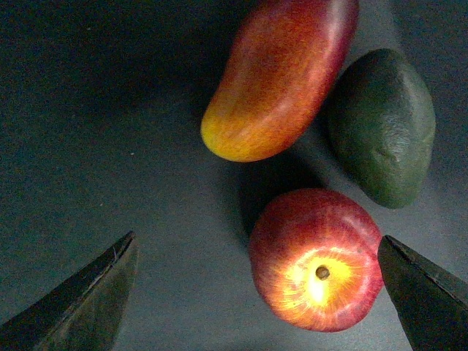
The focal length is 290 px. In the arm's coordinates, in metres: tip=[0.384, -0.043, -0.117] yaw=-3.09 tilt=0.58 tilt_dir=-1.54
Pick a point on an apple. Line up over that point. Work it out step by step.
Apple: at (314, 243)
Spot straight below the gripper: (242, 219)
Error right in the image ≈ 0.032 m
Error up in the image ≈ -0.006 m
Image right, in the arm's axes = (cos(yaw), sin(yaw)) = (cos(-3.09), sin(-3.09)) = (-0.999, -0.052)
Image up, in the arm's axes = (-sin(yaw), cos(yaw)) = (0.052, -0.999)
Move = error right × image right + error up × image up = 0.032 × (-0.999, -0.052) + (-0.006) × (0.052, -0.999) = (-0.032, 0.004) m
Goal = tip + move = (0.384, -0.043) + (-0.032, 0.004) = (0.352, -0.039) m
Distance to move = √((-0.032)² + 0.004²) = 0.032 m
Already lined up (within 0.02 m)? 0.032 ≥ 0.02, so no
